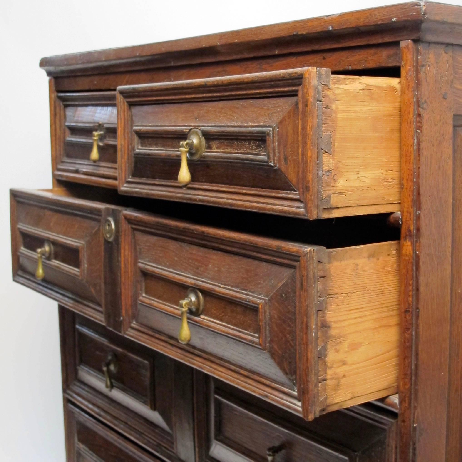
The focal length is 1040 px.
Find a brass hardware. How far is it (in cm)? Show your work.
Position in the image: (192, 310)
Endpoints: (181, 343), (196, 289)
Apparent size = sqrt((196 - 181)^2 + (343 - 289)^2) = 56 px
Real size ≈ 7.0 cm
Distance from the camera = focal length * real size / apparent size = 1040 * 7.0 / 56 = 130.0 cm
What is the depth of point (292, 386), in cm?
117.9
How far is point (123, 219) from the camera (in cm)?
142.1
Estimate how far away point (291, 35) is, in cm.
123.8
